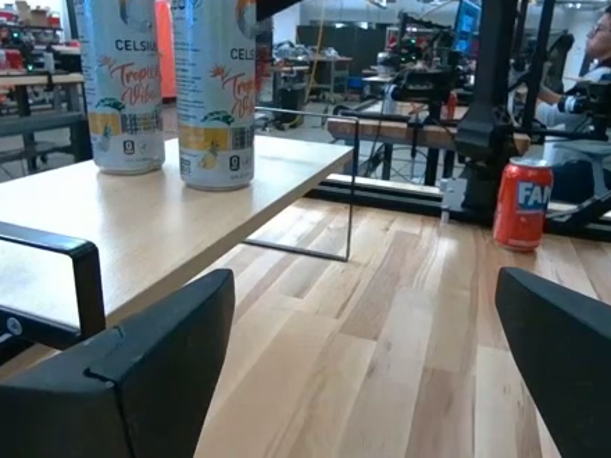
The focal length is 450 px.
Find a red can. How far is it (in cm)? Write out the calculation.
Position in the image: (525, 188)
Endpoints: (513, 248), (531, 158)
Size in pixels = sqrt((531 - 513)^2 + (248 - 158)^2) = 92 px
Real size: about 12.8 cm
Distance from the camera = focal length * real size / size in pixels = 450 * 12.8 / 92 = 62.6 cm
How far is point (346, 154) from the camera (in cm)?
50.2
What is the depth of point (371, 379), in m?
0.367
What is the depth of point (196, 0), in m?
0.291
